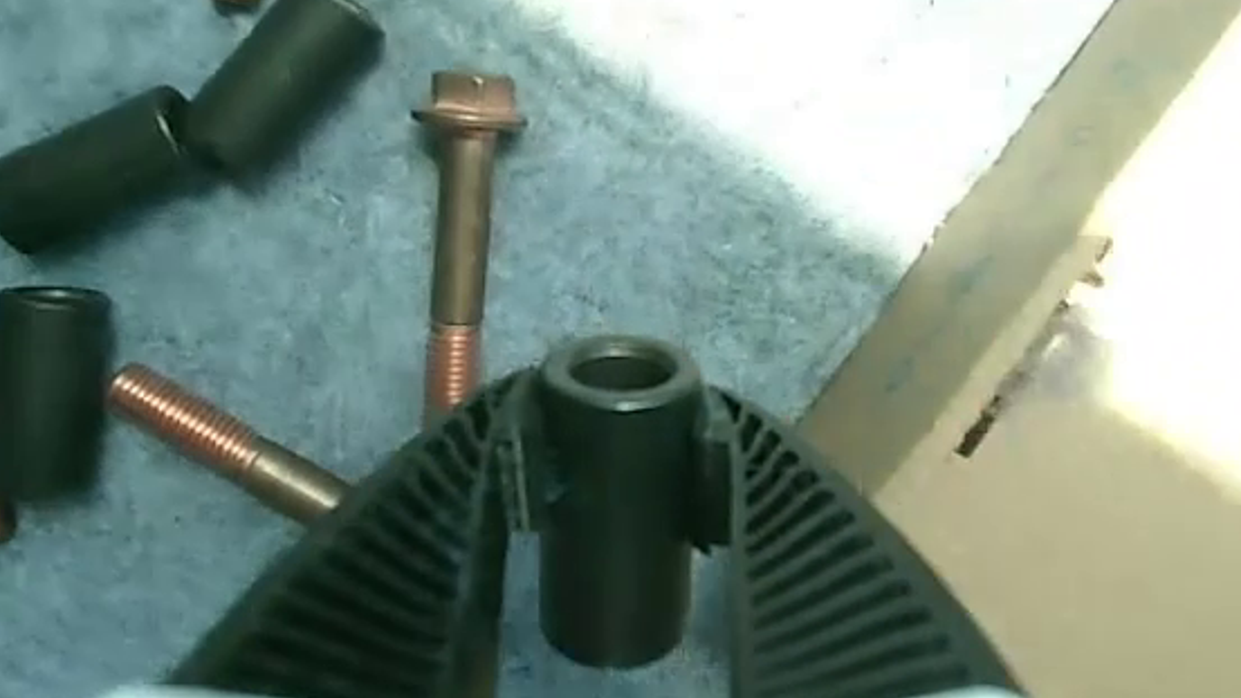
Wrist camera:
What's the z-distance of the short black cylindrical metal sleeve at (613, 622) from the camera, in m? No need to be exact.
0.12 m
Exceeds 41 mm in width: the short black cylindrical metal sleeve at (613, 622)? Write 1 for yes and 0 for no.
0
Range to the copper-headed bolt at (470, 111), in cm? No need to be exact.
17 cm
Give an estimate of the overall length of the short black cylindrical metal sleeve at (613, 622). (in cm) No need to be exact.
4 cm
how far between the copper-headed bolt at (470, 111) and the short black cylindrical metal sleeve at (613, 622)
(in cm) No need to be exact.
9 cm
